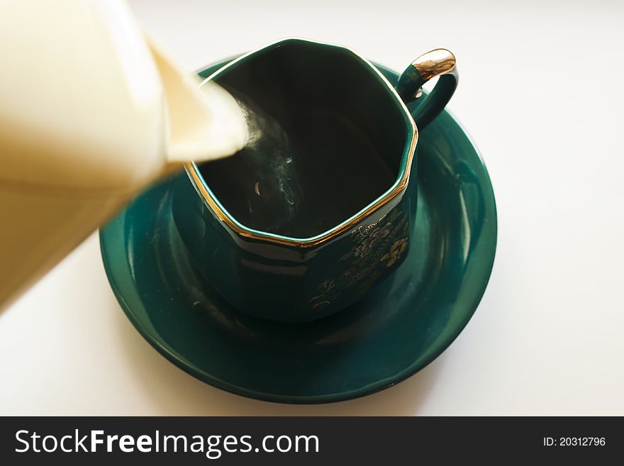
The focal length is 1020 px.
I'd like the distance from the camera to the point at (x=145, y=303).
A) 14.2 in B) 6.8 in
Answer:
A
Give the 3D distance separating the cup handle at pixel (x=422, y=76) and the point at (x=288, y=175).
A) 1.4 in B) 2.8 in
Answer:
B
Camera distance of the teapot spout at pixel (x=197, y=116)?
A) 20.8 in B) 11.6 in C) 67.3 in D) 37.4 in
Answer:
B
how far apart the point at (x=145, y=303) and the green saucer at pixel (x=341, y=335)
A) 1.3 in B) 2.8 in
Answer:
B
